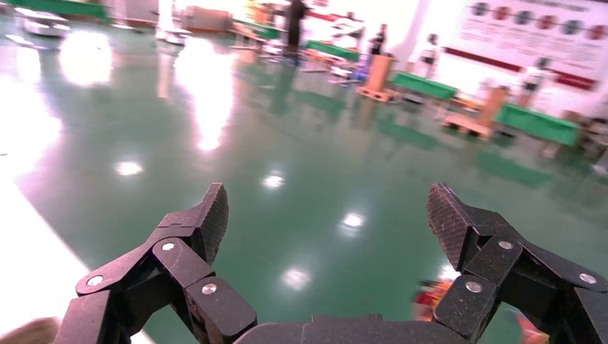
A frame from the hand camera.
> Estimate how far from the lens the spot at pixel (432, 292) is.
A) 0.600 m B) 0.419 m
B
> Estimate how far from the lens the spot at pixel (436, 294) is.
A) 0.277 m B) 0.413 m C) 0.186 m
B
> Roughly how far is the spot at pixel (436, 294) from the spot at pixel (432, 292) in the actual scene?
0.006 m.
